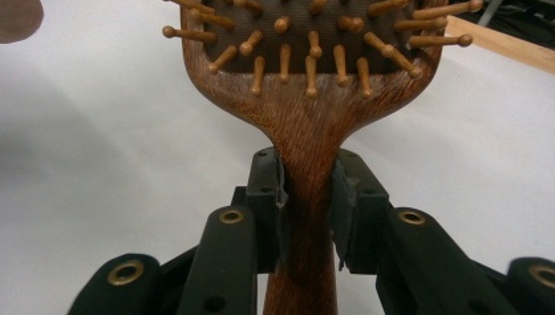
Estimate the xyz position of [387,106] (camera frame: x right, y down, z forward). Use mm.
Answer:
(30, -14, 78)

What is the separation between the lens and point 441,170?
0.760ft

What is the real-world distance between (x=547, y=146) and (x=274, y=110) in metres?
0.290

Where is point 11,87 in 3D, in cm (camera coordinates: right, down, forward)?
(-25.9, -6.9, 27.8)

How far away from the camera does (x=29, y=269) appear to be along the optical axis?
178 millimetres

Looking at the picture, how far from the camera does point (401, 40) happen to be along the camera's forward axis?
0.242ft

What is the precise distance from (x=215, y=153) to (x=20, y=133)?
6.68 inches

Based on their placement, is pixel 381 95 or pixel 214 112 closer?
pixel 381 95

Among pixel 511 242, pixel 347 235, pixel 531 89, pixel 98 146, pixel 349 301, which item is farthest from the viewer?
pixel 531 89

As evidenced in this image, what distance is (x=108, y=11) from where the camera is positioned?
367 mm

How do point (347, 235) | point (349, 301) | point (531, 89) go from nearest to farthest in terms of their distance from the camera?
point (347, 235) < point (349, 301) < point (531, 89)

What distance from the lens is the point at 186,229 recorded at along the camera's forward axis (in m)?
0.197

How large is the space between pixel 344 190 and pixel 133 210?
0.590 feet

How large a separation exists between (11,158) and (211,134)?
15.9 centimetres

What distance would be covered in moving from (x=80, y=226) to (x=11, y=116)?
0.145 metres

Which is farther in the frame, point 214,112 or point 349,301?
point 214,112

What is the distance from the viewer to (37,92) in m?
0.274

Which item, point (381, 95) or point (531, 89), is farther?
point (531, 89)

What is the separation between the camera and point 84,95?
274mm

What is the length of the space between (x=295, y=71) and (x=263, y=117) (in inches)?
0.59

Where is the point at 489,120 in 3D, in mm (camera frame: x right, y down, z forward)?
(197, -35, 268)

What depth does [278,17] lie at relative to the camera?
7.5 cm

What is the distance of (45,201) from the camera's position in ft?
0.677
